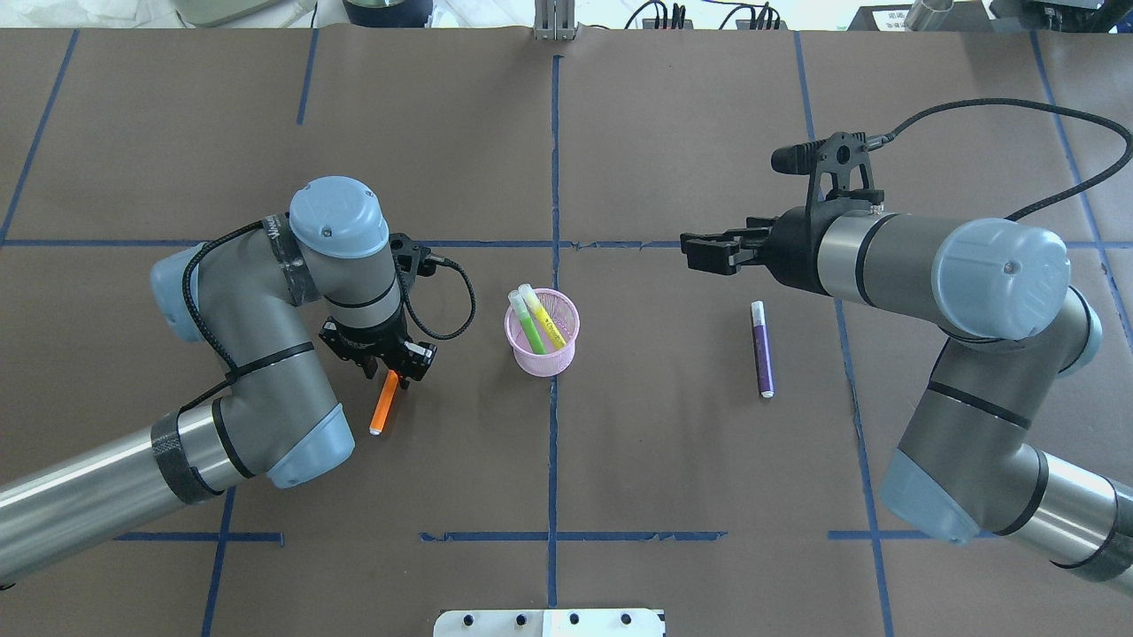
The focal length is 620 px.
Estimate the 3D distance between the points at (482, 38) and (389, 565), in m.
0.820
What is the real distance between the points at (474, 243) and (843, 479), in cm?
58.8
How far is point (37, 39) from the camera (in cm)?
102.2
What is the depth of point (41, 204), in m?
0.906
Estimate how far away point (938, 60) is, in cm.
102.4
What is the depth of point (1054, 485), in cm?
45.4
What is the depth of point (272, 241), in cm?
52.5
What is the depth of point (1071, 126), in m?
0.975
